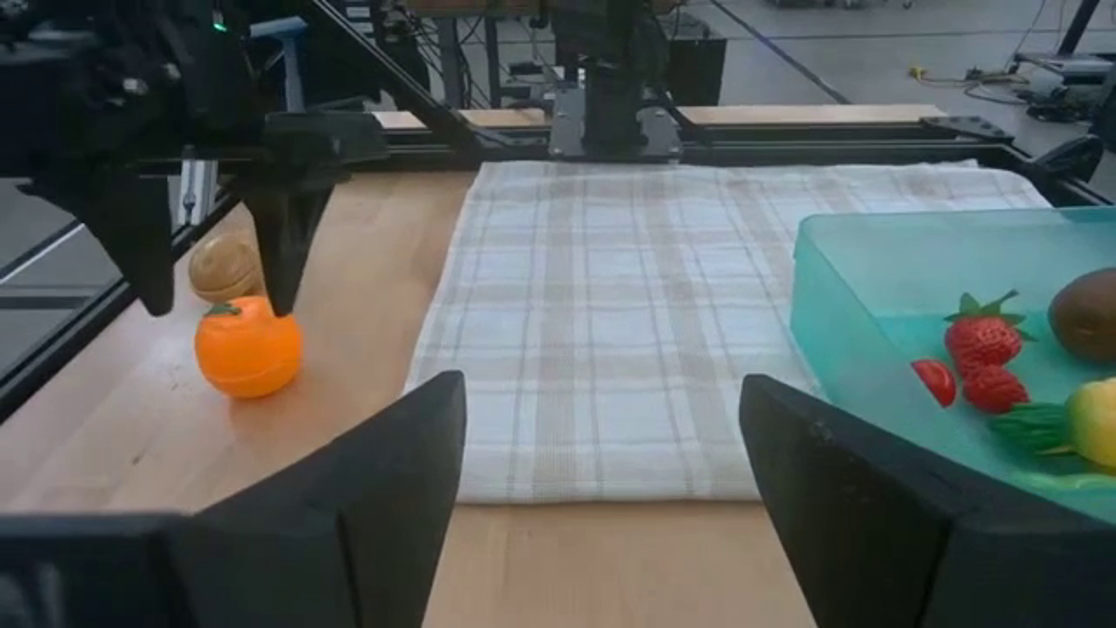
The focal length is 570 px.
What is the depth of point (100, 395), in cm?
32.2
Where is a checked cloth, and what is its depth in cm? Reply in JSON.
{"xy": [611, 314], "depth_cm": 36.2}
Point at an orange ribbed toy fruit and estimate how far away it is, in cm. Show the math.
Location: (246, 341)
Endpoints: (248, 297), (248, 396)
Size in pixels = 396 − 297 = 99 px
True size ≈ 5.4 cm
Distance from the camera = focal length × true size ÷ size in pixels = 570 × 5.4 ÷ 99 = 31.1 cm
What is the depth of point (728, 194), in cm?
49.1
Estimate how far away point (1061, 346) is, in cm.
32.4
